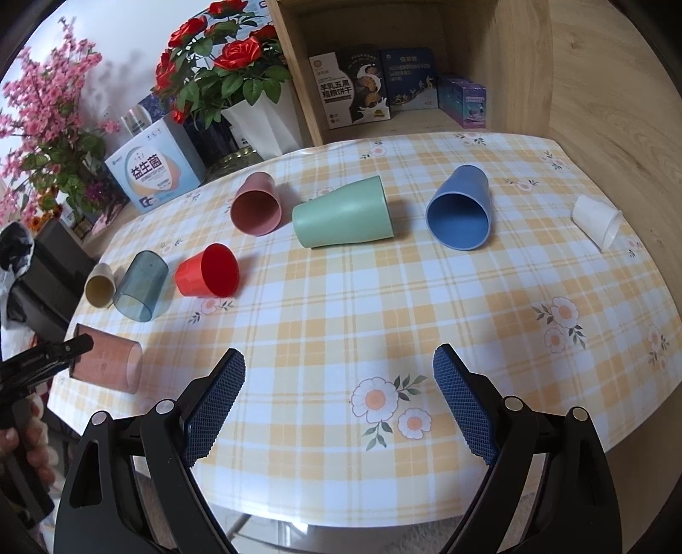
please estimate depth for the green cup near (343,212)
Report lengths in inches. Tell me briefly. It's 10.4 inches away.
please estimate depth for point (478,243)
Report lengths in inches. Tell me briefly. It's 9.9 inches away.
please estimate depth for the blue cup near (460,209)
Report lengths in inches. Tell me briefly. It's 11.1 inches away.
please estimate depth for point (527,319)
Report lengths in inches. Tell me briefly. It's 7.9 inches away.
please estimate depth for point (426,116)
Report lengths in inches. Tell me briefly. It's 23.0 inches away.
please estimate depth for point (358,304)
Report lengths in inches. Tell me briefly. It's 10.1 inches away.
